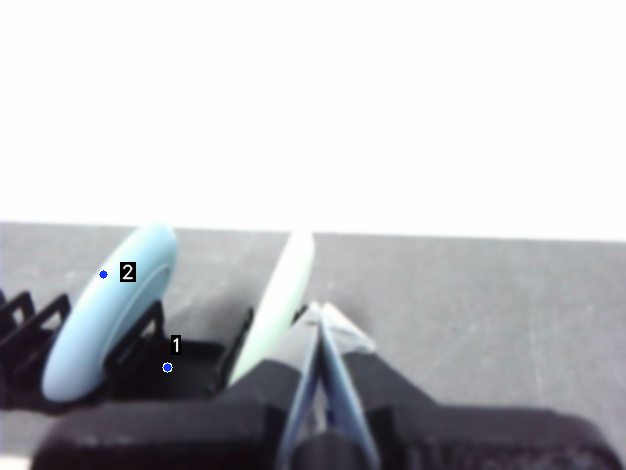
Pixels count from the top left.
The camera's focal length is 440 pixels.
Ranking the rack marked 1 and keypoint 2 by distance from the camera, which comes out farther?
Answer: rack marked 1
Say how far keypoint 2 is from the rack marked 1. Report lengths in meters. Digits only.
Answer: 0.188
